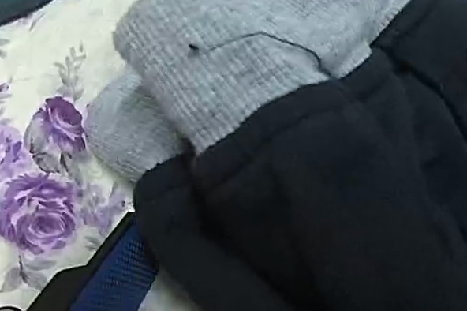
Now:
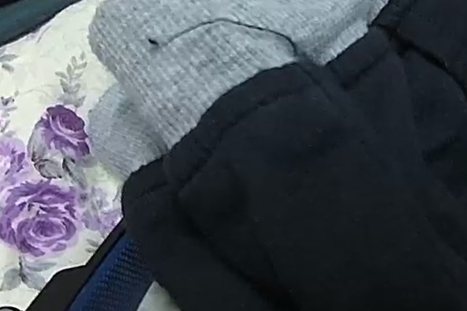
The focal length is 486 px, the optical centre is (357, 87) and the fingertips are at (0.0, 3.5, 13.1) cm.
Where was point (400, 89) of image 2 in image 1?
[404, 109]
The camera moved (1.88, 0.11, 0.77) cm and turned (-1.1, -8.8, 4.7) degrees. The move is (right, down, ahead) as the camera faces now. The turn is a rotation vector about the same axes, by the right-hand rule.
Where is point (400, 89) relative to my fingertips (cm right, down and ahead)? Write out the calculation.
In image 1: (404, 109)
Lens distortion: small
Corrected for the turn = (404, 109) rotated by (1.1, 8.8, -4.7) degrees = (482, 93)
Parallax in x = 482 - 400 = 82 px
Pixels from centre = 482 - 357 = 125 px
Depth = (focal length * move right - pixels from centre * move ahead) / parallax = (486 * 1.88 - 125 * 0.77) / 82 = (913.68 - 96.25) / 82 = 817.43 / 82 = 10.0 cm
Right of the camera = (x - centre x) * depth / focal length = (400 - 357) * 10.0 / 486 = 0.9 cm
Down from the camera = (y - centre y) * depth / focal length = (89 - 87) * 10.0 / 486 = 0.0 cm
From the fingertips = (right, down, depth) - fingertips = (0.9, 0.0, 10.0) - (0.0, 3.5, 13.1) = (0.9, -3.5, -3.1) cm
Between the fingers? no
